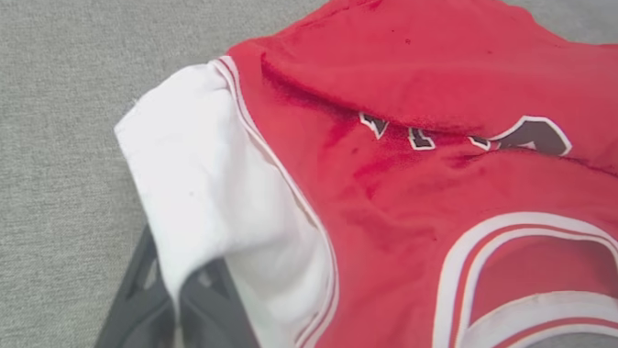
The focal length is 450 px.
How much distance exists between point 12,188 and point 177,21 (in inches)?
5.91

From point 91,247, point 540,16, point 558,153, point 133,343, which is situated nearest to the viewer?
point 133,343

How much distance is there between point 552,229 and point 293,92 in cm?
15.6

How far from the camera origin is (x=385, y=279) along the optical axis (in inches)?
8.63

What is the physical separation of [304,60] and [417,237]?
0.119 metres

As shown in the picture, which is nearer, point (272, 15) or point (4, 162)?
point (4, 162)

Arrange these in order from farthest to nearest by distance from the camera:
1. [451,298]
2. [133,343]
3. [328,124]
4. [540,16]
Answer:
[540,16] → [328,124] → [451,298] → [133,343]

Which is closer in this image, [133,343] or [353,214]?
[133,343]

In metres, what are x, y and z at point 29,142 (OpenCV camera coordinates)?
(-0.134, -0.016, 0.196)

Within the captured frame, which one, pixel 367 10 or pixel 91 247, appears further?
pixel 367 10

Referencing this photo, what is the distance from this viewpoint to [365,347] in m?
0.199

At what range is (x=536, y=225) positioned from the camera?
26.8 cm

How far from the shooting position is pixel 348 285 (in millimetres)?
209

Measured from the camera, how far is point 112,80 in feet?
0.767

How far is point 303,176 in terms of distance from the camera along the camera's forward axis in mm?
230

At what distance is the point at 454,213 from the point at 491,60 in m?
0.113

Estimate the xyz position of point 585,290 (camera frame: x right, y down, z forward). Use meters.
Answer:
(0.148, 0.064, 0.277)

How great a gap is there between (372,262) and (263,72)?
0.388 feet

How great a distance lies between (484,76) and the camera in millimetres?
289

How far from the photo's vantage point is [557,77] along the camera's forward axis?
299 millimetres

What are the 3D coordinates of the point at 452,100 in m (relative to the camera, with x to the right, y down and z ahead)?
(0.078, -0.041, 0.278)

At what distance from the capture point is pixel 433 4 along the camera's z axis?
1.177ft

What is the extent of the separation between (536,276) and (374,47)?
163 millimetres
